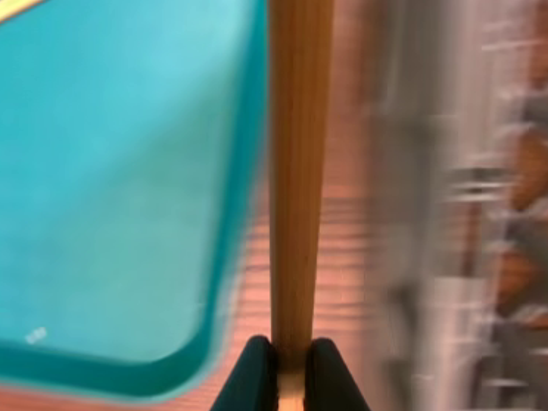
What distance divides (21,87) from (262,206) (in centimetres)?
11.8

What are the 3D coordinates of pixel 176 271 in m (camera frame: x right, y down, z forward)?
(-0.047, 0.032, 0.236)

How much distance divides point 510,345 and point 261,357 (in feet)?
0.617

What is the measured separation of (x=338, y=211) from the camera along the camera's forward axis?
223 mm

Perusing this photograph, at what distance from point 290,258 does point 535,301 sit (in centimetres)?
19.3

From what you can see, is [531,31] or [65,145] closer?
[531,31]

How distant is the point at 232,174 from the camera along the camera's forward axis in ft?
0.713

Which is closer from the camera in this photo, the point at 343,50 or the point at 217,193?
the point at 343,50

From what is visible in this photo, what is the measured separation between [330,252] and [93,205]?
0.114m

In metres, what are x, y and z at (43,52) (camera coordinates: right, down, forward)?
(-0.098, -0.065, 0.204)

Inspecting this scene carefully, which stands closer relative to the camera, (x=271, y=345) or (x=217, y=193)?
(x=271, y=345)

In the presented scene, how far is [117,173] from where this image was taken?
220mm

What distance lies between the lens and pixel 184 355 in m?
0.247

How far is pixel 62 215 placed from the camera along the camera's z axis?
0.228m

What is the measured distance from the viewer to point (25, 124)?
214mm

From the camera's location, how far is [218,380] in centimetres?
26.0

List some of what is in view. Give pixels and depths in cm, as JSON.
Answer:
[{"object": "thin wooden chopstick", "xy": [301, 102], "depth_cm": 6.3}]

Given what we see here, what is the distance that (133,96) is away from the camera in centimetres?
20.8
